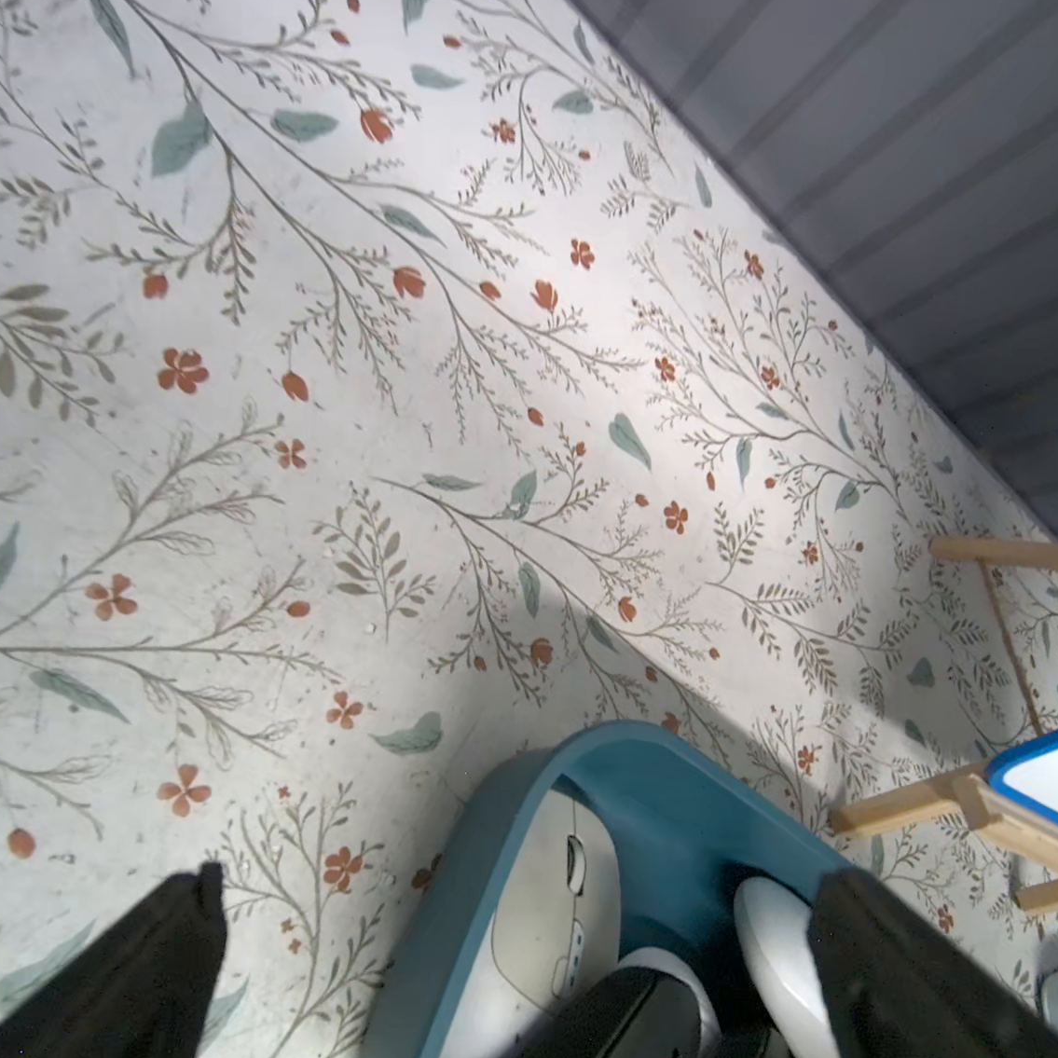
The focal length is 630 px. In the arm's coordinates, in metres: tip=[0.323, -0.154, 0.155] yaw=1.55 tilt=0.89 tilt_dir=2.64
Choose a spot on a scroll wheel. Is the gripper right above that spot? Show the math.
Scroll wheel: pixel (575, 847)
Going straight down, the gripper lands at: (303, 816)
Error right in the image ≈ 0.089 m
Error up in the image ≈ -0.012 m
Image right, in the arm's axes = (cos(yaw), sin(yaw)) = (cos(1.55), sin(1.55)) = (0.021, 1.000)
Image up, in the arm's axes = (-sin(yaw), cos(yaw)) = (-1.000, 0.021)
Move = error right × image right + error up × image up = 0.089 × (0.021, 1.000) + (-0.012) × (-1.000, 0.021) = (0.014, 0.089) m
Goal = tip + move = (0.323, -0.154) + (0.014, 0.089) = (0.337, -0.065) m
Length of the move = √(0.014² + 0.089²) = 0.090 m
Lined up (within 0.02 m)? 0.090 ≥ 0.02, so no
